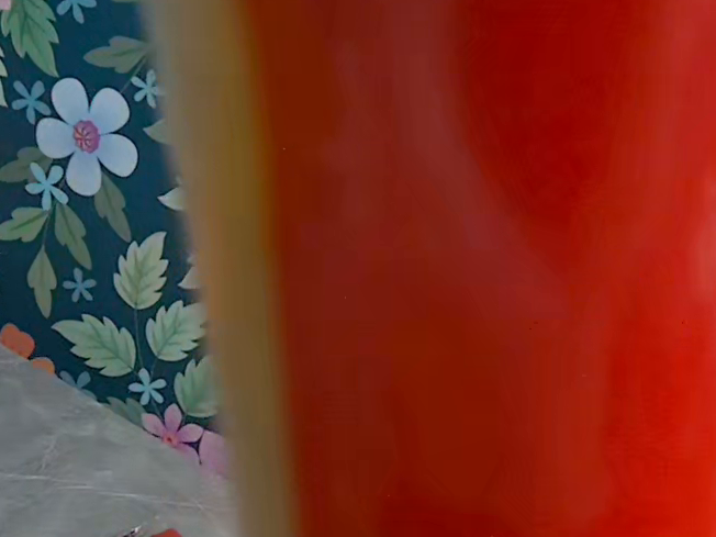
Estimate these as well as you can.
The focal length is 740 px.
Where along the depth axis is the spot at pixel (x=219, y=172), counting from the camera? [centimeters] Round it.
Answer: Approximately 6 centimeters.
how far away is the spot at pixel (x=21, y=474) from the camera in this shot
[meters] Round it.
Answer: Approximately 0.54 meters.
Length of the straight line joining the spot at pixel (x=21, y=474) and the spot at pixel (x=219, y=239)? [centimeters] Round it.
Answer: Approximately 54 centimeters.
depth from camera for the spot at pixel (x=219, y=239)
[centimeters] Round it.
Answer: Approximately 6 centimeters.
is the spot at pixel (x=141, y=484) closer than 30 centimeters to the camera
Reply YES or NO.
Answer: NO.
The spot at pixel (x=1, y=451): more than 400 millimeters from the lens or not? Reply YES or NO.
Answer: YES.
